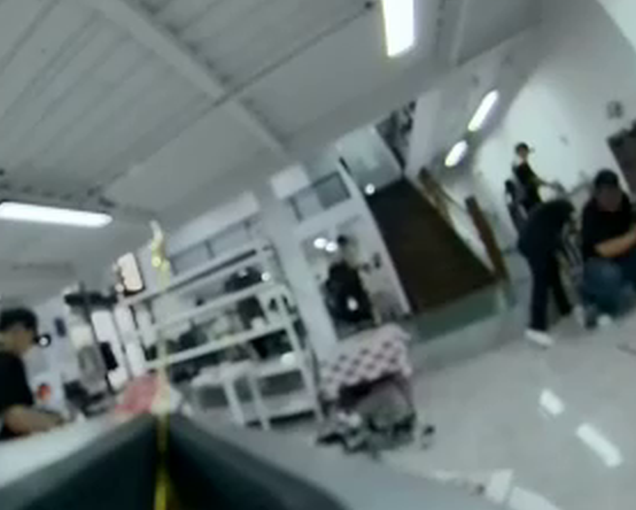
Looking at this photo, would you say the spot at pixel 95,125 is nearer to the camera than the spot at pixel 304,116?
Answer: Yes
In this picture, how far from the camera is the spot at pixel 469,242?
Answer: 6.09 m
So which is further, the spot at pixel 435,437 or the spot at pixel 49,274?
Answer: The spot at pixel 49,274
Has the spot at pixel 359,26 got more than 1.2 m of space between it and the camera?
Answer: Yes
